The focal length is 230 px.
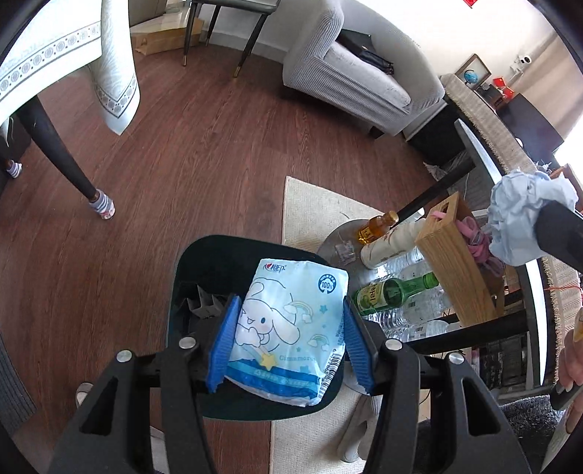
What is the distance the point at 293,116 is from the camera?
3.097ft

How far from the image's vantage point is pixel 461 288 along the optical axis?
0.949ft

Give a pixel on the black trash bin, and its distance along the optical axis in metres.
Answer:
[225, 263], 0.351 metres

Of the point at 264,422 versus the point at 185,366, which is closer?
the point at 185,366

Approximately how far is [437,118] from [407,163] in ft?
1.530

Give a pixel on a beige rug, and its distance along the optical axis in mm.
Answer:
[313, 208], 742 mm

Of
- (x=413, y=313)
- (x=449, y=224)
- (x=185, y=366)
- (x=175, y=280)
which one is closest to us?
(x=185, y=366)

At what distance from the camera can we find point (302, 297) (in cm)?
11.7

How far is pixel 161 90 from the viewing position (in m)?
0.700

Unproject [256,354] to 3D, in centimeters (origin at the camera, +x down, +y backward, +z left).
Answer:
(5.6, -9.7, 1.7)

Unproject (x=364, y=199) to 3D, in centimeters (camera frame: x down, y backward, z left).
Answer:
(-15.3, -88.9, -30.0)

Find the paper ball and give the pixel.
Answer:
(527, 215)

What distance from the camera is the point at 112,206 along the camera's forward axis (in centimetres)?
44.8

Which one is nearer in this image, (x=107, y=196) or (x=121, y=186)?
(x=107, y=196)

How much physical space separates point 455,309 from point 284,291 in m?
0.368

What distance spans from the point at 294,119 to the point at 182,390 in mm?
1061

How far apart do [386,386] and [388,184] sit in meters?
1.116

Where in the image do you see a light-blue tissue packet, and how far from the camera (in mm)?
(287,330), 105 mm

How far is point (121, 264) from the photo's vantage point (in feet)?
1.405

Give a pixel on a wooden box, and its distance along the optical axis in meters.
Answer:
[457, 263], 0.282 meters

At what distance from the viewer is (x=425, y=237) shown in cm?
31.0

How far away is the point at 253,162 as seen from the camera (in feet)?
2.367
